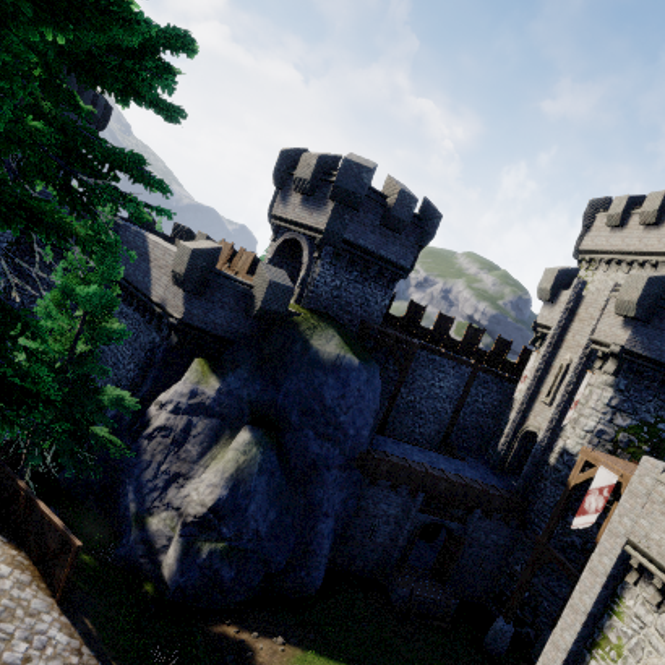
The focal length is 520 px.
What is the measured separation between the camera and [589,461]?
20.2 metres

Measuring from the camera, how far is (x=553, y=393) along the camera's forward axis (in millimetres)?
25631

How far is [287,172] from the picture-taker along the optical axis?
88.1ft

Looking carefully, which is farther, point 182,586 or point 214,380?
point 214,380

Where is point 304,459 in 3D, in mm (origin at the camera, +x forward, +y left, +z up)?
(21223, 1126, -5353)

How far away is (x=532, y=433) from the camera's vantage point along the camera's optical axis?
27058 millimetres

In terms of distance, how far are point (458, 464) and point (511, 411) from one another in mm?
5256

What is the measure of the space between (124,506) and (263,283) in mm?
10354

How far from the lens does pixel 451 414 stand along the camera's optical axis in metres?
30.3

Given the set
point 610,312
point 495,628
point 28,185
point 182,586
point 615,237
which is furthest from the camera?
point 615,237

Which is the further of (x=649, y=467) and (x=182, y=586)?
(x=182, y=586)

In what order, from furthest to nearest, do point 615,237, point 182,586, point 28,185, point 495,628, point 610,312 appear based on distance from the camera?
1. point 615,237
2. point 610,312
3. point 495,628
4. point 182,586
5. point 28,185

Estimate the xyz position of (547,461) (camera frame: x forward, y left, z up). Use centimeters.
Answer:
(2437, -1061, -640)

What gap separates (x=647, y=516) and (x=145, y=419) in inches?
730

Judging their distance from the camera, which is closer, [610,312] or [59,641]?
[59,641]

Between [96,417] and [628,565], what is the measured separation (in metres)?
18.4

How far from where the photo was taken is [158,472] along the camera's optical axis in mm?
20081

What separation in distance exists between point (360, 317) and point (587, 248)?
17750 millimetres

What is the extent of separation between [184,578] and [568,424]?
1817cm

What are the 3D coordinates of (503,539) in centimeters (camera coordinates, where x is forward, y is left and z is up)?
(2413, -844, -1022)

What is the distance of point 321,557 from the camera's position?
826 inches

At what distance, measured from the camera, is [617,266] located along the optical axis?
30.9 m

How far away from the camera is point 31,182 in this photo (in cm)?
959
